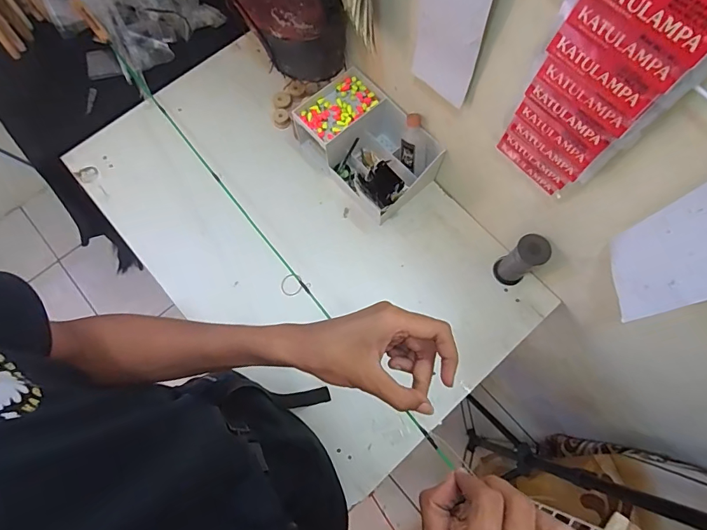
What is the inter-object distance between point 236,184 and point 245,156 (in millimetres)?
58

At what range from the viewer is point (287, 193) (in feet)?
2.627

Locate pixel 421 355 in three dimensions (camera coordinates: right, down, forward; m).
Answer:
(0.058, 0.078, 0.365)

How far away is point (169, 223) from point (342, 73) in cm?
41.2

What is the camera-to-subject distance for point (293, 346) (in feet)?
1.140

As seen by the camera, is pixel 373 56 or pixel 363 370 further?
pixel 373 56

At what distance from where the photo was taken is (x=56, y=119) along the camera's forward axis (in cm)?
81.9

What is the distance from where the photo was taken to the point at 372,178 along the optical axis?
0.670 meters

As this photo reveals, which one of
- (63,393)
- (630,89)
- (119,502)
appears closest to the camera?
(119,502)

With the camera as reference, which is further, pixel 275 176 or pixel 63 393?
pixel 275 176

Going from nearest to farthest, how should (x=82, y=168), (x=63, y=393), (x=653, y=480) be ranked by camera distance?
(x=63, y=393) < (x=653, y=480) < (x=82, y=168)

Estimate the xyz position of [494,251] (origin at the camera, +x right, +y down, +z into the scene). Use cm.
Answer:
(24.5, -2.2, 73.1)

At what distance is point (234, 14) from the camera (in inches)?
34.24

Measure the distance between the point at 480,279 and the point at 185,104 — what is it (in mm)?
658

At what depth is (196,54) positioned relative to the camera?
86.2 centimetres

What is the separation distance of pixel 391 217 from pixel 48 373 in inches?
22.53

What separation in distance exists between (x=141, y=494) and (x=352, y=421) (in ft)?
1.420

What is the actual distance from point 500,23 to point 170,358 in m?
0.479

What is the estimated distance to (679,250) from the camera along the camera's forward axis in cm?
39.8

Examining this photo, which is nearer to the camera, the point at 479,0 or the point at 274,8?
the point at 479,0

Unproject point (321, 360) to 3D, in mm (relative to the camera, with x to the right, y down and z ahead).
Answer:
(-26, 77, 338)

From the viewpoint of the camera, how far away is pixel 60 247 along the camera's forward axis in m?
1.550

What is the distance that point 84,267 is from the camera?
1456 millimetres
